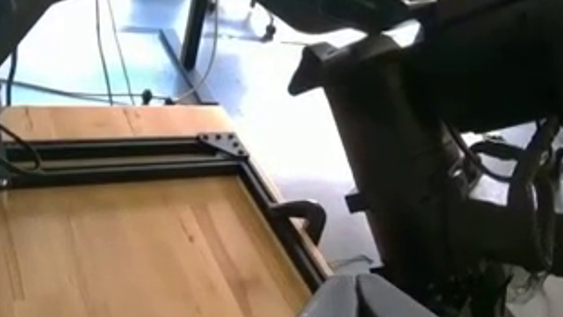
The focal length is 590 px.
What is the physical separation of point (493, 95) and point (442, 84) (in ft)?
0.077

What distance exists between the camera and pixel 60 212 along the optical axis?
2.287 ft

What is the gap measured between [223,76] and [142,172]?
229.5 cm

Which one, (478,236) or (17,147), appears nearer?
(478,236)

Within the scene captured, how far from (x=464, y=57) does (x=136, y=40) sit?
2.957m

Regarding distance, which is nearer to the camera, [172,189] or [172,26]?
[172,189]

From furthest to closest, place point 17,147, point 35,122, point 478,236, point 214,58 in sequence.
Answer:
point 214,58 > point 35,122 > point 17,147 > point 478,236

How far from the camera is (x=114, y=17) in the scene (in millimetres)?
3220

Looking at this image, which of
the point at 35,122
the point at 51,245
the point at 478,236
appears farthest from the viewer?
the point at 35,122

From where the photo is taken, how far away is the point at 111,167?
0.768m

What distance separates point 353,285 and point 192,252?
62.1 cm

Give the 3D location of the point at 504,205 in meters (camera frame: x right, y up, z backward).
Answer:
(0.104, -0.022, -0.267)

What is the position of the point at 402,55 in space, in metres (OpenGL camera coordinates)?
(0.057, 0.048, -0.273)

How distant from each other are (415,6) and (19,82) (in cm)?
248.0

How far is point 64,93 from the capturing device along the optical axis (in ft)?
8.073

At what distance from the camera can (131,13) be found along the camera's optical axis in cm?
332.4

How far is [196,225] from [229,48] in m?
2.705

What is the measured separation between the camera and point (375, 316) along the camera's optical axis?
0.277 feet

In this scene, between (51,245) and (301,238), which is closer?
(51,245)

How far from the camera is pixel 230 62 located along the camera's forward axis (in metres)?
3.202

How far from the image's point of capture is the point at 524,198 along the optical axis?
26.2 centimetres

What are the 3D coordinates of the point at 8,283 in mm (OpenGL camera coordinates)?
(-275, -126, -594)

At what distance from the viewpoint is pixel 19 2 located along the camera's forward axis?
1.561 feet
